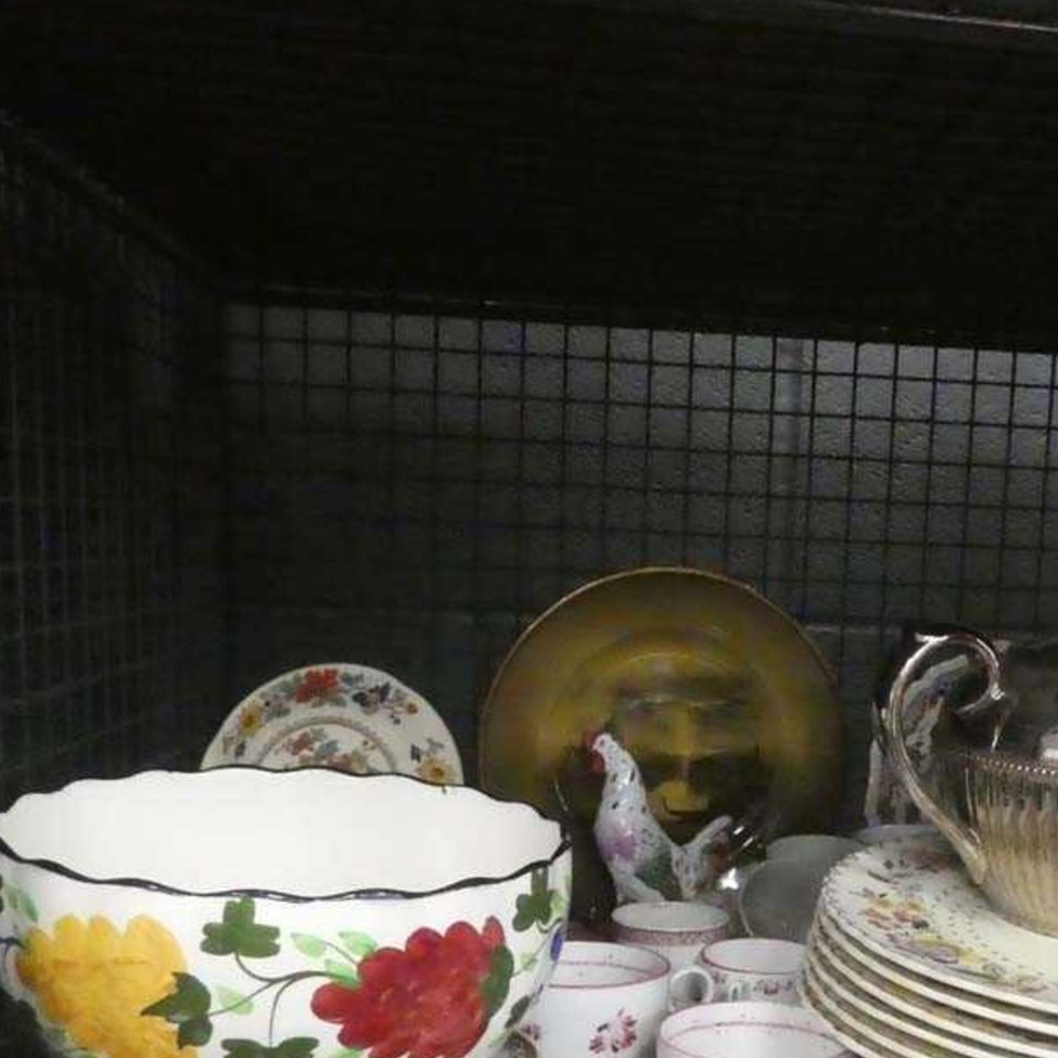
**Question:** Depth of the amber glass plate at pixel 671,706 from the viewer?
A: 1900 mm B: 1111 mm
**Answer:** B

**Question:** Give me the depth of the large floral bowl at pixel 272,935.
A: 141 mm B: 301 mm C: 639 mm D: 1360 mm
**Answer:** C

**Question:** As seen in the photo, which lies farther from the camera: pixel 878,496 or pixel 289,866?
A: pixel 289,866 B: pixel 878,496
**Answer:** B

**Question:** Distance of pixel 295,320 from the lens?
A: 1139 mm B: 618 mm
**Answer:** A

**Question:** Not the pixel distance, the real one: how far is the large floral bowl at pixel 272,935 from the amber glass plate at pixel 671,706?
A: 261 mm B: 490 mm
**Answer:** B

